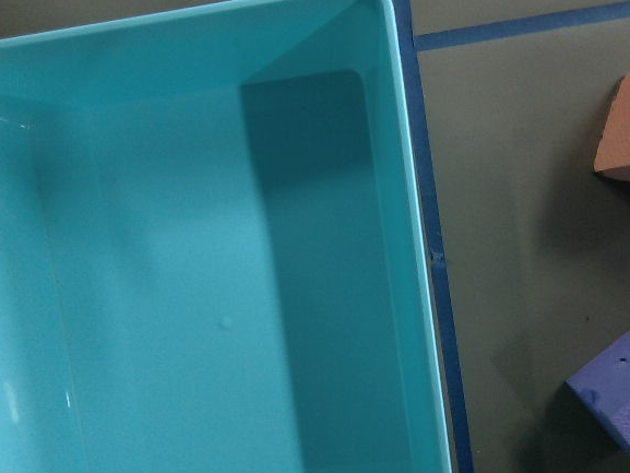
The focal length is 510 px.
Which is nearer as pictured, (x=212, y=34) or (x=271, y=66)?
(x=212, y=34)

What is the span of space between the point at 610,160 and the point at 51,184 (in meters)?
0.352

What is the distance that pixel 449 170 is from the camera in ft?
1.061

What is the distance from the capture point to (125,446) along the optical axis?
0.349 m

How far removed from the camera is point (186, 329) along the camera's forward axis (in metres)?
0.341

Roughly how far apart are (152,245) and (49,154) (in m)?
0.090

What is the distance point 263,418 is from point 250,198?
0.487ft

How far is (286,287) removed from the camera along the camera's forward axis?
0.334 m

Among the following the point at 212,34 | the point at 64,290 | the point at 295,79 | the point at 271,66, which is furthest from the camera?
the point at 64,290

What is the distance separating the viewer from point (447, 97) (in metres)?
0.320

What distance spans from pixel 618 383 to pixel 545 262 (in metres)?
0.082

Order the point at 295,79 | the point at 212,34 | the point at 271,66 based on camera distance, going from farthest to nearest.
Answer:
1. the point at 295,79
2. the point at 271,66
3. the point at 212,34

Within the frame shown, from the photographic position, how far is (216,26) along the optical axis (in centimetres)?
23.6

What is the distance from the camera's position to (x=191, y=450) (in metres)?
0.346

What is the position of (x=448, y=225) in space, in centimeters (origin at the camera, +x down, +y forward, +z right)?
(-0.7, 32.6, 8.6)

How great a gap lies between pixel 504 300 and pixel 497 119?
11.6cm

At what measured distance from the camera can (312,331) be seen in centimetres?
33.5

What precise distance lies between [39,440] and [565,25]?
16.40 inches

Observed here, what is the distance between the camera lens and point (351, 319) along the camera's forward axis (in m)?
0.333

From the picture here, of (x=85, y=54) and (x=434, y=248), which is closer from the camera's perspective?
(x=85, y=54)

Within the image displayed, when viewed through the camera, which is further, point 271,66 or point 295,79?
point 295,79

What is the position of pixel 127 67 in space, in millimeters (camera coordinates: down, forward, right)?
(-90, 272, -99)

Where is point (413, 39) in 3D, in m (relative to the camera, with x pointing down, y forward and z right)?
(-0.124, 0.320, 0.062)
